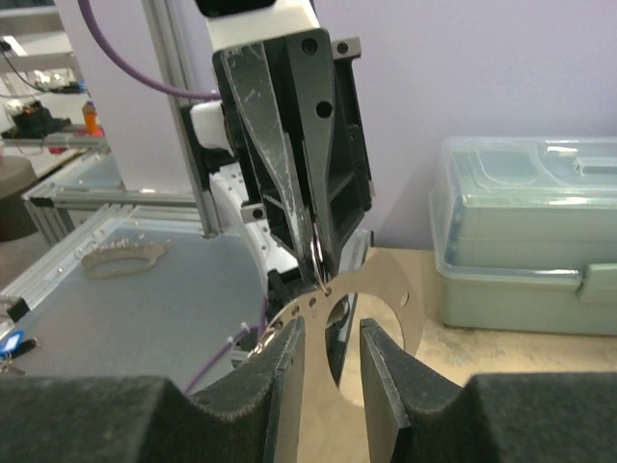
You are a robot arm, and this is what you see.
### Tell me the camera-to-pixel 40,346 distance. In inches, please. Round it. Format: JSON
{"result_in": 25}

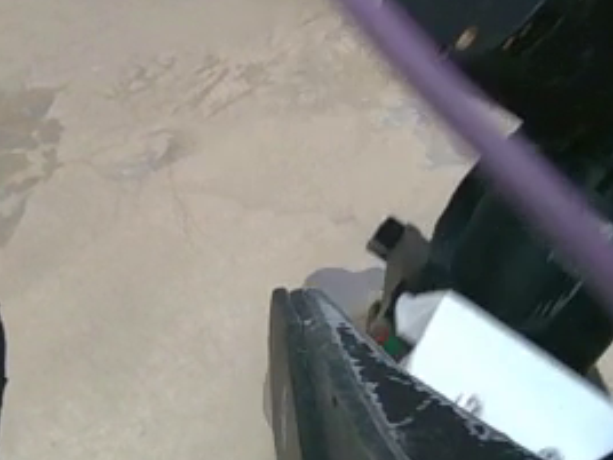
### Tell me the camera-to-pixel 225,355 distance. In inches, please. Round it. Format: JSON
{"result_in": 18}

